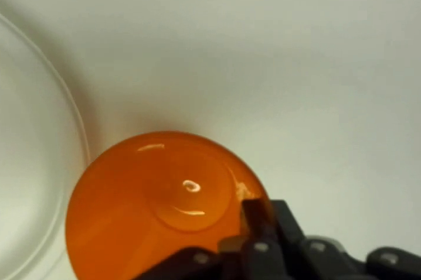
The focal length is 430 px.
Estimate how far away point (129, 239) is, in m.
0.18
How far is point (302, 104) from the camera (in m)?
0.25
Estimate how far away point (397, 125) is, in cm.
26.7
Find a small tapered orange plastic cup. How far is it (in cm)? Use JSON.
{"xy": [151, 210], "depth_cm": 18.0}
